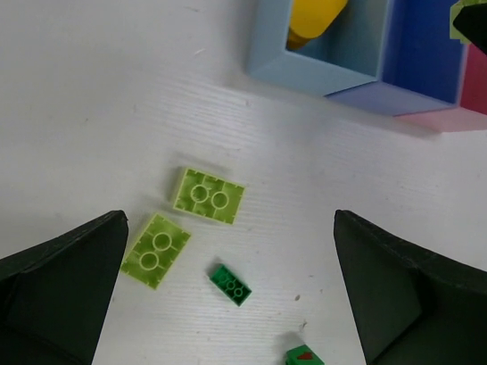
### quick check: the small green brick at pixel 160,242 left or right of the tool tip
left

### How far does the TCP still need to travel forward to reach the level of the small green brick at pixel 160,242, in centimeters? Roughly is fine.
4 centimetres

